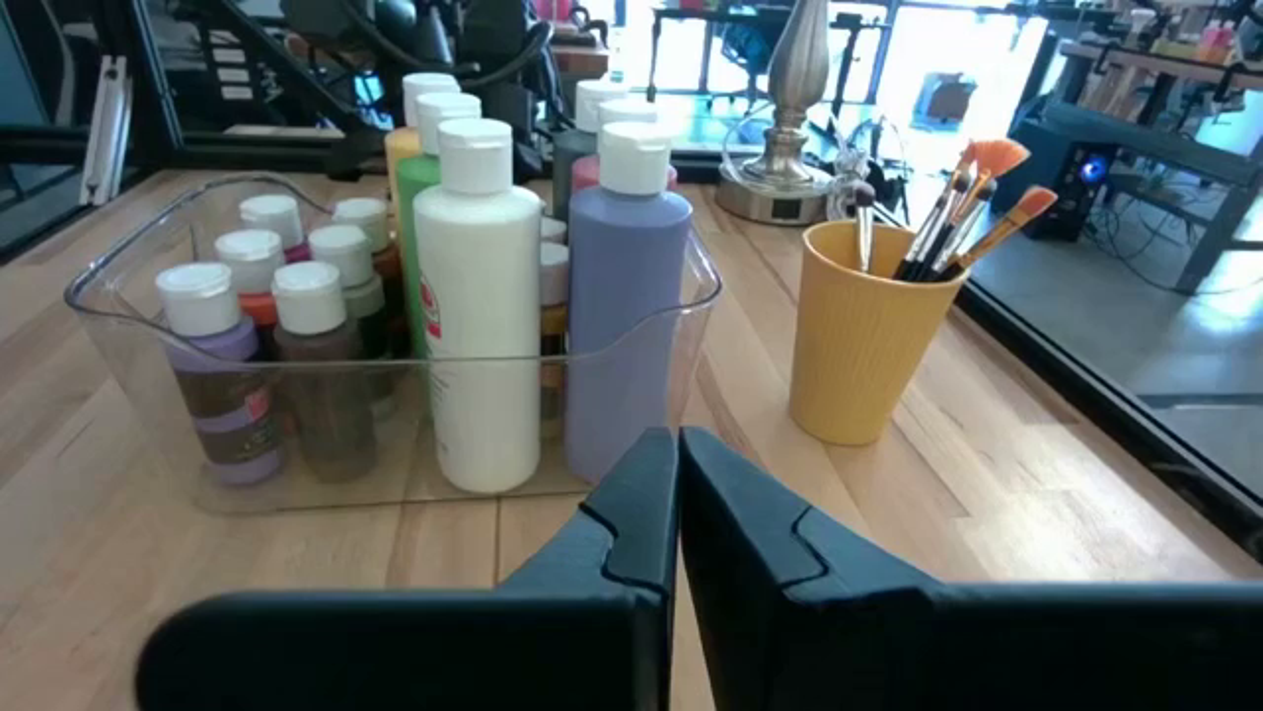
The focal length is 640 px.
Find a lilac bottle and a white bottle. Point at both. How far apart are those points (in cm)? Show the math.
Lilac bottle: pixel (628, 218), depth ≈ 24.2 cm
White bottle: pixel (476, 214), depth ≈ 22.9 cm
Gap across the image ≈ 5.5 cm
Depth gap = 24.2 - 22.9 = 1.3 cm
Distance = sqrt(gap across the image^2 + depth gap^2) = sqrt(5.5^2 + 1.3^2) = 5.7 cm
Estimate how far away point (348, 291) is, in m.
0.296
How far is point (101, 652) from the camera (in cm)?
22.7
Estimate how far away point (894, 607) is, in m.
0.042
